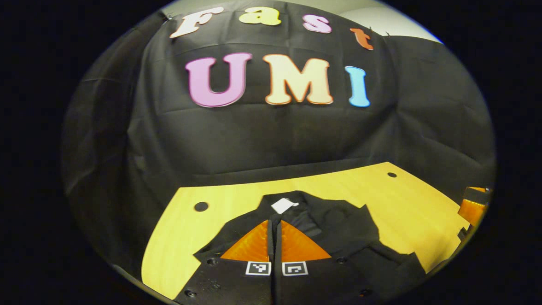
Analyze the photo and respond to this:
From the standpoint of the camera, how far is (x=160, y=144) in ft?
1.956

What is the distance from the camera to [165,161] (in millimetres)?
626

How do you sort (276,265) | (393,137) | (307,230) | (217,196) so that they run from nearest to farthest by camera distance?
(276,265) → (307,230) → (217,196) → (393,137)

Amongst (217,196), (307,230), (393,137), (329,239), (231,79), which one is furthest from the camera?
(393,137)

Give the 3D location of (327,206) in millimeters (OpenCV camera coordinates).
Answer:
(163, 175, 372)

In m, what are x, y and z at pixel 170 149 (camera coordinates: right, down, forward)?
(-0.509, -0.020, 0.614)

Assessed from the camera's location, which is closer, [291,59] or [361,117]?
[291,59]

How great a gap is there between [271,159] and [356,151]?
517mm

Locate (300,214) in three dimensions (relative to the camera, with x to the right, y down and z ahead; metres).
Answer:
(0.078, 0.189, 0.357)

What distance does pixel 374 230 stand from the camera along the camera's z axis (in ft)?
0.771

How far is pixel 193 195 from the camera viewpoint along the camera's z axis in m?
0.453

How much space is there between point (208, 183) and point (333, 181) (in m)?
0.602

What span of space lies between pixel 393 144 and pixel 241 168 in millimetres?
1028

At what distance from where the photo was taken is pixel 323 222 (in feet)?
1.034

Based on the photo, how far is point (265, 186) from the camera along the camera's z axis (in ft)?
1.708

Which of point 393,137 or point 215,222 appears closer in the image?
point 215,222

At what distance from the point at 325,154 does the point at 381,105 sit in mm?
537

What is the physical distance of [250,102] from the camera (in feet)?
1.968

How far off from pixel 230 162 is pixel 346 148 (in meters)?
0.632

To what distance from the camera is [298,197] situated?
429mm

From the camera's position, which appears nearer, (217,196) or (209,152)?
(217,196)

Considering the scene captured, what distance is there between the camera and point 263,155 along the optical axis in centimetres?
69.4

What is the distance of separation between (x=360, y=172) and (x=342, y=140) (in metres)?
0.232
